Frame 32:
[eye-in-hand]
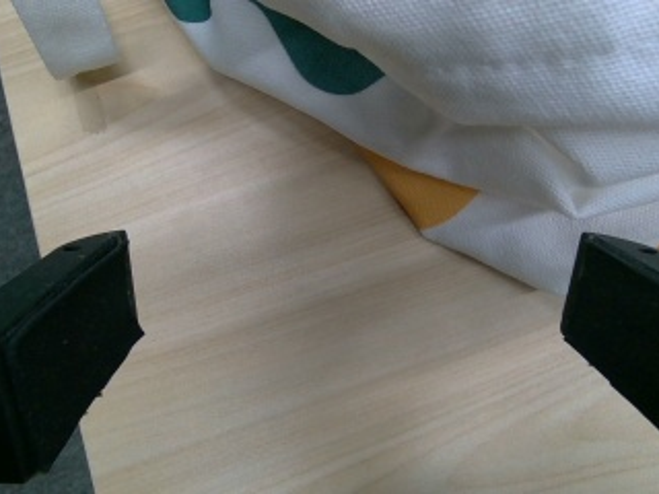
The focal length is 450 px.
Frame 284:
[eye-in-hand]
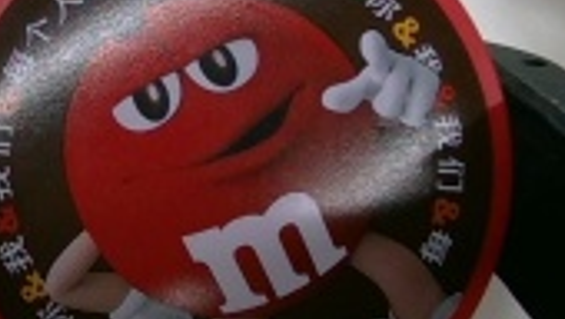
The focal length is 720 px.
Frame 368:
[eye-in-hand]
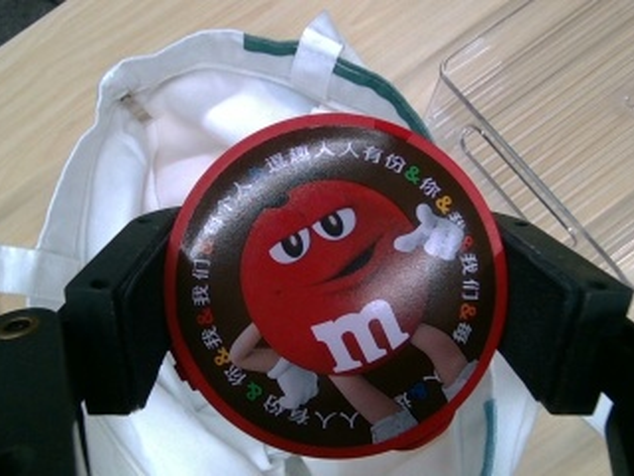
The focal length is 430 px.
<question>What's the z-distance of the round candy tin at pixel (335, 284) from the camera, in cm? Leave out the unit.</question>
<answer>7.2</answer>
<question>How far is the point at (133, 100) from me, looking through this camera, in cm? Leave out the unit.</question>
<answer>26.1</answer>
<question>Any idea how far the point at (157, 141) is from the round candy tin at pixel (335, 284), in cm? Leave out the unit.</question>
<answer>26.6</answer>
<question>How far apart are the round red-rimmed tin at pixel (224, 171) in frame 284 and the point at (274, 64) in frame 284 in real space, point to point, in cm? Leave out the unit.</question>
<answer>1.2</answer>
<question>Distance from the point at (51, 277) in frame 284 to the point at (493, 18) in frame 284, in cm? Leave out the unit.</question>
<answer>14.1</answer>
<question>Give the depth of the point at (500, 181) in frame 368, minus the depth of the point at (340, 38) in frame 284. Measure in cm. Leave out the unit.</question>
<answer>22.9</answer>
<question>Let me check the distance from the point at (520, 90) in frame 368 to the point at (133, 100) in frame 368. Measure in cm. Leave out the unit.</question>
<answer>26.4</answer>
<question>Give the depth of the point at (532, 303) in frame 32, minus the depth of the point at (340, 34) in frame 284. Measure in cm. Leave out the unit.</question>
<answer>8.5</answer>
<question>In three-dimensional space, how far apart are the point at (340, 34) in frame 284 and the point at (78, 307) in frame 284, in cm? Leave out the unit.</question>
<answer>3.7</answer>
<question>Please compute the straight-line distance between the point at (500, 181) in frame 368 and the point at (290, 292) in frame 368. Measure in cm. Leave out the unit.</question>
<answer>26.9</answer>
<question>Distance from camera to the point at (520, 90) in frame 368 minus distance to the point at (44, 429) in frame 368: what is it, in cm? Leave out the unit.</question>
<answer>26.6</answer>
